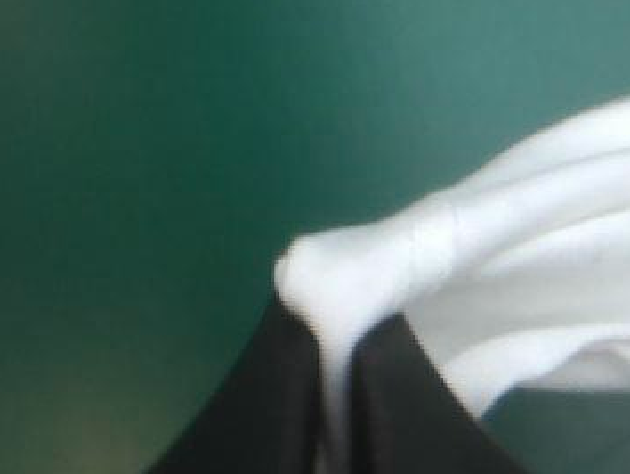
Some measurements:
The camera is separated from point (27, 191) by 0.378 m.
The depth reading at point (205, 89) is 0.366 m.
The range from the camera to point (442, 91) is 0.350 m.
